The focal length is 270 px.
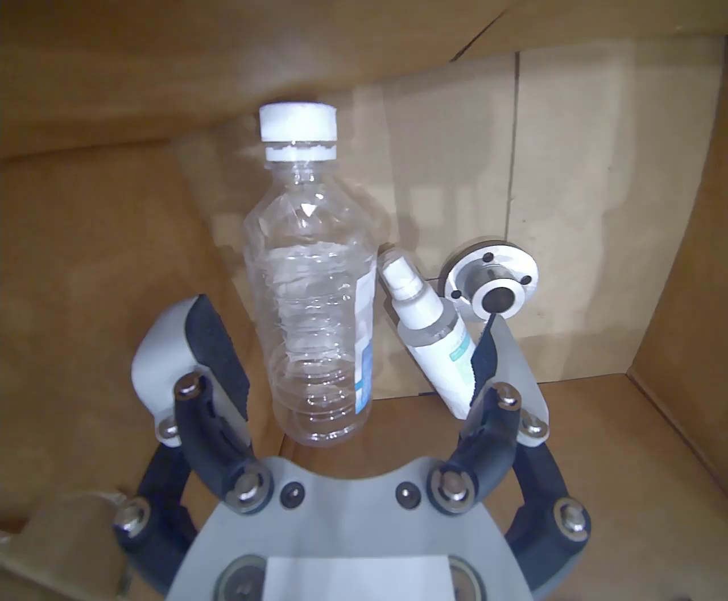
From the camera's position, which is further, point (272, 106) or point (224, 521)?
point (272, 106)

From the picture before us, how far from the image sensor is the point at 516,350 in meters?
0.10

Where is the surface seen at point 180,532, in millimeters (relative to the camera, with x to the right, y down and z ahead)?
(-44, 58, 64)

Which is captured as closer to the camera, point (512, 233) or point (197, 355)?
point (197, 355)

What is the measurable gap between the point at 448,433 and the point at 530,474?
0.14 meters

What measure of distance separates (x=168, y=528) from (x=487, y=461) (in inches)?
3.21

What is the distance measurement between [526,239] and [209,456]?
0.19 m

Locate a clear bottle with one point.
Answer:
[310,296]

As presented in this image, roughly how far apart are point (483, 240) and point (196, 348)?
0.16 meters

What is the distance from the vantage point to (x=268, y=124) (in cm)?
11.9

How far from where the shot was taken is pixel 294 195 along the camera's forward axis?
13.0 cm

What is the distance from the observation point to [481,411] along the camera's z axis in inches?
3.20

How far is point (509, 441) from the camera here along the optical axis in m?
0.07

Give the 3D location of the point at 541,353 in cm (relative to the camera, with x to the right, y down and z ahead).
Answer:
(14.4, 3.8, 20.5)

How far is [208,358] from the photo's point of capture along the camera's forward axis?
0.10 m

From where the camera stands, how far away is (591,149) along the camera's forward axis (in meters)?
0.14

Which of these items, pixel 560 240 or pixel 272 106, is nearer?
pixel 272 106

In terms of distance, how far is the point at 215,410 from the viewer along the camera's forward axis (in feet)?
0.26
